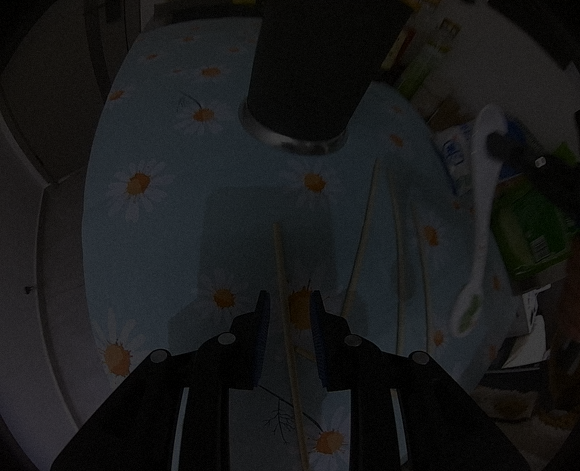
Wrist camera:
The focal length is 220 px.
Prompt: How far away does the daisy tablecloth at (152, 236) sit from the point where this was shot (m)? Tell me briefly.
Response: Somewhere near 0.137 m.

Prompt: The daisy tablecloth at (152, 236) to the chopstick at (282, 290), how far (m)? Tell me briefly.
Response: About 0.100 m apart.

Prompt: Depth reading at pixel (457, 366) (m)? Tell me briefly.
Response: Pixel (457, 366) sits about 0.154 m away.

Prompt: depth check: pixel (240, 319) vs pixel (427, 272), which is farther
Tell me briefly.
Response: Pixel (427, 272) is the more distant one.

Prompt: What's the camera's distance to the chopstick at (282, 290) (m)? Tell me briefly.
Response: Close to 0.146 m.

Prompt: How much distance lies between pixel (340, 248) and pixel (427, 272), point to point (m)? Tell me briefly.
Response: Approximately 0.095 m.

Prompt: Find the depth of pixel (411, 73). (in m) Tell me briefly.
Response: Close to 0.271 m.

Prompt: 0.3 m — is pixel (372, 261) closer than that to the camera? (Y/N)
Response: Y

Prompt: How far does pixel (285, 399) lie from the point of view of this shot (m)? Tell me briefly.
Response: 0.119 m.

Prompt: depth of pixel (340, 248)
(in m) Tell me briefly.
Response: 0.168 m.

